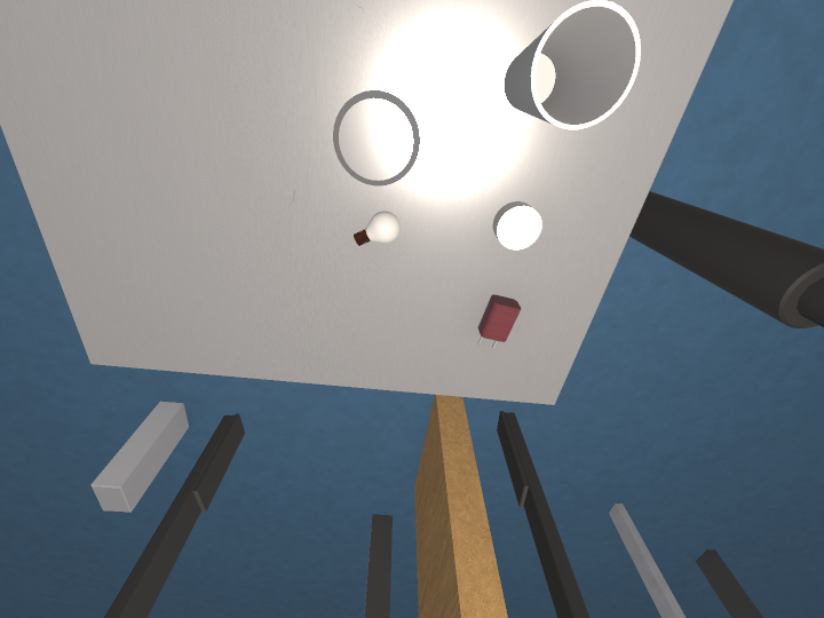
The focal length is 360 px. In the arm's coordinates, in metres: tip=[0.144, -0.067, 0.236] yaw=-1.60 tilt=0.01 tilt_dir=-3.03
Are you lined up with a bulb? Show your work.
Bulb: pixel (379, 229)
Spot straight below the gripper: (389, 241)
Offset right in the picture ≈ -0.009 m
Offset up in the picture ≈ 0.015 m
Picture right, in the arm's axes = (cos(yaw), sin(yaw)) = (cos(-1.60), sin(-1.60)) = (-0.029, -1.000)
Picture up, in the arm's axes = (-sin(yaw), cos(yaw)) = (1.000, -0.029)
Move = offset right × picture right + offset up × picture up = -0.009 × (-0.029, -1.000) + 0.015 × (1.000, -0.029) = (0.015, 0.009) m
Target = tip + move = (0.144, -0.067) + (0.015, 0.009) = (0.159, -0.058) m
Length of the move = √(0.015² + 0.009²) = 0.017 m
Lined up (within 0.02 m)? 0.017 < 0.02, so yes
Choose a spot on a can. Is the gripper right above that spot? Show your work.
Can: pixel (377, 137)
Spot straight below the gripper: (389, 241)
Offset right in the picture ≈ -0.002 m
Offset up in the picture ≈ 0.102 m
Picture right, in the arm's axes = (cos(yaw), sin(yaw)) = (cos(-1.60), sin(-1.60)) = (-0.029, -1.000)
Picture up, in the arm's axes = (-sin(yaw), cos(yaw)) = (1.000, -0.029)
Move = offset right × picture right + offset up × picture up = -0.002 × (-0.029, -1.000) + 0.102 × (1.000, -0.029) = (0.102, -0.001) m
Target = tip + move = (0.144, -0.067) + (0.102, -0.001) = (0.246, -0.068) m
Length of the move = √(0.102² + (-0.001)²) = 0.102 m
Lined up (within 0.02 m)? 0.102 ≥ 0.02, so no
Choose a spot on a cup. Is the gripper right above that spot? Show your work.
Cup: pixel (577, 66)
Spot straight below the gripper: (389, 241)
Offset right in the picture ≈ 0.149 m
Offset up in the picture ≈ 0.146 m
Picture right, in the arm's axes = (cos(yaw), sin(yaw)) = (cos(-1.60), sin(-1.60)) = (-0.029, -1.000)
Picture up, in the arm's axes = (-sin(yaw), cos(yaw)) = (1.000, -0.029)
Move = offset right × picture right + offset up × picture up = 0.149 × (-0.029, -1.000) + 0.146 × (1.000, -0.029) = (0.142, -0.153) m
Target = tip + move = (0.144, -0.067) + (0.142, -0.153) = (0.286, -0.220) m
Length of the move = √(0.142² + (-0.153)²) = 0.209 m
Lined up (within 0.02 m)? 0.209 ≥ 0.02, so no
